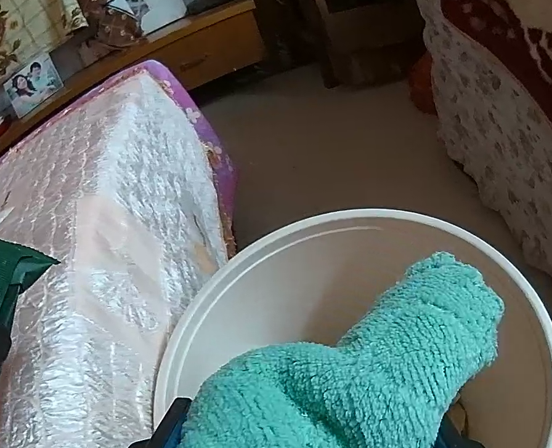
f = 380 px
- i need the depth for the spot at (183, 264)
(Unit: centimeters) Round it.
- 38 cm.
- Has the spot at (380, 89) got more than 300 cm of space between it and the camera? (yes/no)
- No.
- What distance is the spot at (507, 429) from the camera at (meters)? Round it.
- 0.21 m.
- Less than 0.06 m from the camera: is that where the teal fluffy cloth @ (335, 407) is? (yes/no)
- No.
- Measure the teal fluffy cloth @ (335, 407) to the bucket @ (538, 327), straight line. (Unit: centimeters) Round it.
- 18 cm.
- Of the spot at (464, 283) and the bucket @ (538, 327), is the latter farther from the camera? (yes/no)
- Yes.
